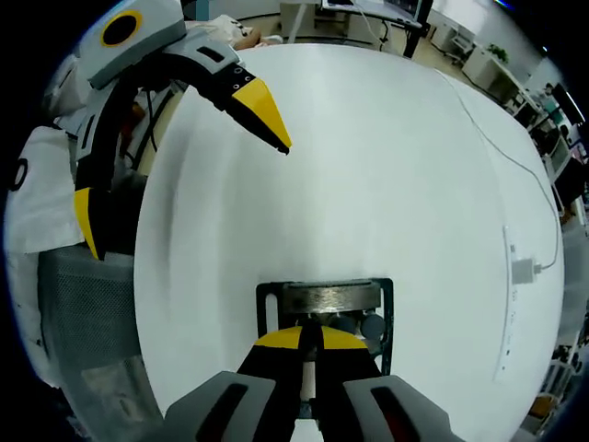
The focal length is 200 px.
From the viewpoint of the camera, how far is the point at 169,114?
1.117 m

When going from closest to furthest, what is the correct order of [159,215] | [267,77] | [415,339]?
[415,339]
[159,215]
[267,77]

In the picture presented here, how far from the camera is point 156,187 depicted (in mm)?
209

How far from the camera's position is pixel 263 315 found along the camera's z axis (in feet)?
0.575

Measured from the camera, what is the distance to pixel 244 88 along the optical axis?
0.288 ft

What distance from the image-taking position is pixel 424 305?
0.595 feet

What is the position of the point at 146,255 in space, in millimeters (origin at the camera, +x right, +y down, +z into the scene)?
(-201, 27, 190)

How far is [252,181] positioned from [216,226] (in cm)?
6.4

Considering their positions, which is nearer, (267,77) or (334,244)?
(334,244)

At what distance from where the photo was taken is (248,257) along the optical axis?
0.192m

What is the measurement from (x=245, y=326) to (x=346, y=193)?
0.176m

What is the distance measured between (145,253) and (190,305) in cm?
9.5

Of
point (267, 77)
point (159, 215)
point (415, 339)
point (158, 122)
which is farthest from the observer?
point (158, 122)

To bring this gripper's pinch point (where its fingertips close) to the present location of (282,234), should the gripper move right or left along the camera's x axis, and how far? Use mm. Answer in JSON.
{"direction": "left", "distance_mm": 25}

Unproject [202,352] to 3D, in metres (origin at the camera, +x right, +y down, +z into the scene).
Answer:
(-0.114, 0.132, 0.168)

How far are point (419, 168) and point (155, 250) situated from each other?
35.3cm

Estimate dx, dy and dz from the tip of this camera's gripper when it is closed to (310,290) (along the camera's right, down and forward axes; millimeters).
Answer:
(1, -19, 18)

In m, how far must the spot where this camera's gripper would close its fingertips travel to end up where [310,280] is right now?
0.064

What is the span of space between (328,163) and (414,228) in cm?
12.5

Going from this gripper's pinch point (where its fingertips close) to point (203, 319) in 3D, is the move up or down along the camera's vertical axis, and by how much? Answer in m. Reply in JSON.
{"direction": "down", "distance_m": 0.030}

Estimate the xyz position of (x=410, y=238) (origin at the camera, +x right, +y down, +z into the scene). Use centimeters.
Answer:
(12.1, 0.4, 19.7)

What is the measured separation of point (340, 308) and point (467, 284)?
0.634 feet

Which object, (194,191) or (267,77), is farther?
(267,77)

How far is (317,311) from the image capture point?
0.454ft

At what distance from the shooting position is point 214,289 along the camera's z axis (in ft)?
0.604

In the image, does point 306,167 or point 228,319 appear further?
point 306,167

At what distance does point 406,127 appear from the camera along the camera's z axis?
0.756 feet
